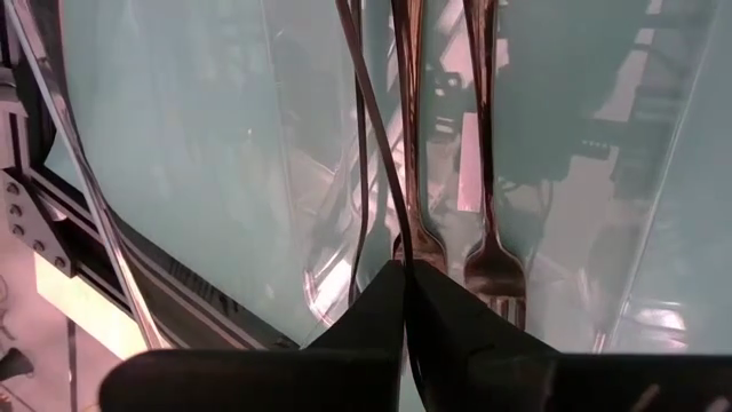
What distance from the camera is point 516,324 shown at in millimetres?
160

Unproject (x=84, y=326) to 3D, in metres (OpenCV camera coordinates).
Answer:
(-0.279, 0.115, 0.358)

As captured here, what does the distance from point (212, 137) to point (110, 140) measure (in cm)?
7.9

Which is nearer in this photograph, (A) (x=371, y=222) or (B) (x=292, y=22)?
(B) (x=292, y=22)

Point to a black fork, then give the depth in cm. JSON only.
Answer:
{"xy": [364, 126], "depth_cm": 15.3}

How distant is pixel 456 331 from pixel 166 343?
0.872ft

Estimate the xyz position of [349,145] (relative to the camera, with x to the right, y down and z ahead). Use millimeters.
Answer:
(-9, -28, 160)

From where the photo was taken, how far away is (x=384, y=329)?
6.5 cm

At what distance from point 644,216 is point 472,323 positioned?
0.101 metres

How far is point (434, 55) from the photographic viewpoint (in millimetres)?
132

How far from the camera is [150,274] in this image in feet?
0.788

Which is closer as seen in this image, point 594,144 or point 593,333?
point 594,144

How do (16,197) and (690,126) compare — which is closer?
(690,126)

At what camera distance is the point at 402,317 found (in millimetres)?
70

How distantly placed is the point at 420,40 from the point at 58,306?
1.397 ft

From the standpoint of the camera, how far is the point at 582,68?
0.118 metres

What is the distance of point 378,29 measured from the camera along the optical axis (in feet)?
0.445

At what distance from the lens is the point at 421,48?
0.435 ft
